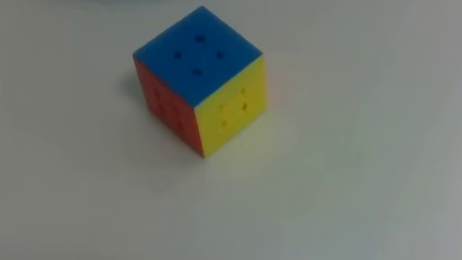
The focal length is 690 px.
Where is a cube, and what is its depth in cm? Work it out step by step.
Pixel: (200, 72)
Endpoints: (166, 31), (242, 127)
Size in pixels = sqrt((242 - 166)**2 + (127 - 31)**2) = 122 px
Real size ~ 7.4 cm
Depth = focal length * real size / size in pixels = 690 * 7.4 / 122 = 41.9 cm
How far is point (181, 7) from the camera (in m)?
0.497
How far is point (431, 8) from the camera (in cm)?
49.4
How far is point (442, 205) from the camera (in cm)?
40.9
